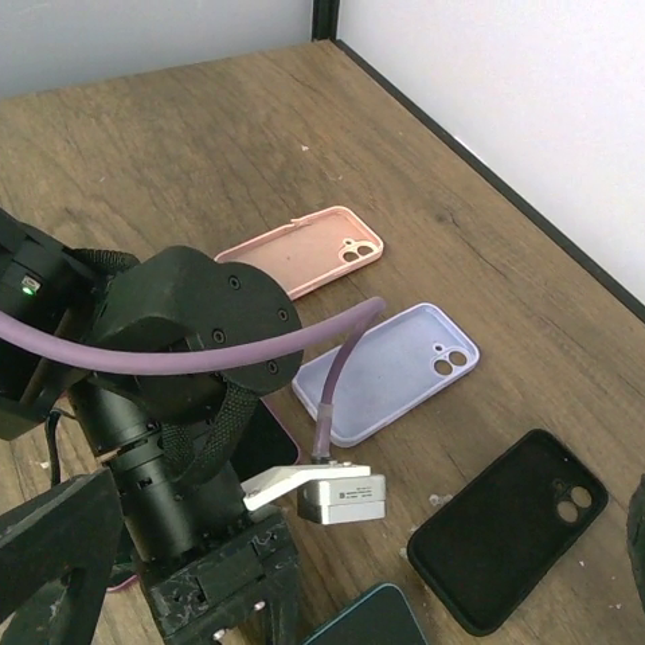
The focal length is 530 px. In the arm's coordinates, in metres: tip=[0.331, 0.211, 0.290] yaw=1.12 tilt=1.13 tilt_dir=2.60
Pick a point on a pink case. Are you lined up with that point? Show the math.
Pink case: pixel (325, 245)
Going straight down, the gripper lands: below the image
Gap right in the image: about -0.009 m
Gap up in the image: about 0.345 m
Image right, in the arm's axes = (cos(yaw), sin(yaw)) = (cos(1.12), sin(1.12)) = (0.436, 0.900)
Image up, in the arm's axes = (-sin(yaw), cos(yaw)) = (-0.900, 0.436)
Move = gap right * image right + gap up * image up = -0.009 * (0.436, 0.900) + 0.345 * (-0.900, 0.436) = (-0.314, 0.142) m
New position = tip + move = (0.331, 0.211) + (-0.314, 0.142) = (0.017, 0.353) m
Length of the move = sqrt((-0.314)^2 + 0.142^2) = 0.345 m
Lined up (within 0.02 m)? 0.345 >= 0.02, so no
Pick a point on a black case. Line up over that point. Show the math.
Black case: pixel (492, 543)
Going straight down, the gripper lands: below the image
Gap right in the image: about 0.124 m
Gap up in the image: about 0.076 m
Image right, in the arm's axes = (cos(yaw), sin(yaw)) = (cos(1.12), sin(1.12)) = (0.436, 0.900)
Image up, in the arm's axes = (-sin(yaw), cos(yaw)) = (-0.900, 0.436)
Move = gap right * image right + gap up * image up = 0.124 * (0.436, 0.900) + 0.076 * (-0.900, 0.436) = (-0.014, 0.145) m
New position = tip + move = (0.331, 0.211) + (-0.014, 0.145) = (0.317, 0.356) m
Length of the move = sqrt((-0.014)^2 + 0.145^2) = 0.146 m
Already lined up (within 0.02 m)? 0.146 >= 0.02, so no
